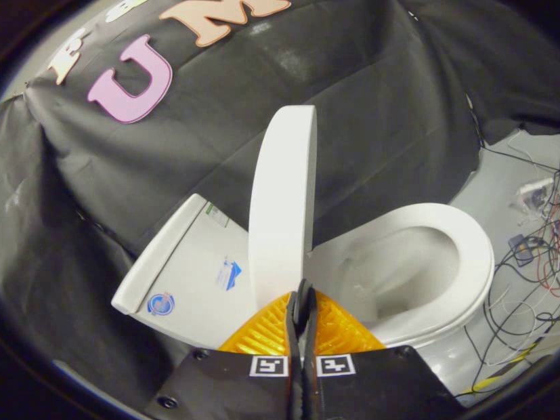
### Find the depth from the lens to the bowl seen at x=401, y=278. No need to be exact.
About 43 cm

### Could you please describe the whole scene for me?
A white toilet stands in front of a dark, draped backdrop with large colourful letters along the top. A gripper with yellow-orange parts and black-and-white square markers reaches in from the bottom of the view. Loose cables lie on the pale floor at the right.

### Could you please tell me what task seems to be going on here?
The gripper seems to be raising or lowering the lid of a toilet.

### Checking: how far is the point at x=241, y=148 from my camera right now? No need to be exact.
About 64 cm

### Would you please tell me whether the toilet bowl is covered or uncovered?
It is uncovered.

